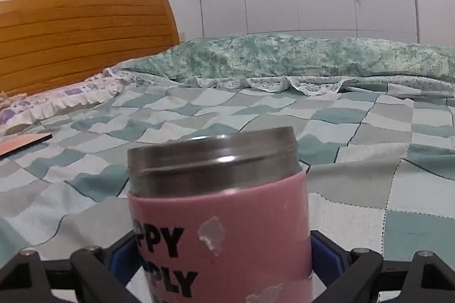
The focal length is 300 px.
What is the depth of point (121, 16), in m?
1.574
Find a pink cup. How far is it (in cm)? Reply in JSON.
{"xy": [221, 207], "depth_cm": 9.0}
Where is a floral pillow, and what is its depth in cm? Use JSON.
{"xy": [97, 89], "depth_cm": 106.1}
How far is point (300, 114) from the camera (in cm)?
59.6
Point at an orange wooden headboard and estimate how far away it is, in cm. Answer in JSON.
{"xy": [31, 46], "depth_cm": 112.4}
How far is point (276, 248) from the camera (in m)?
0.096
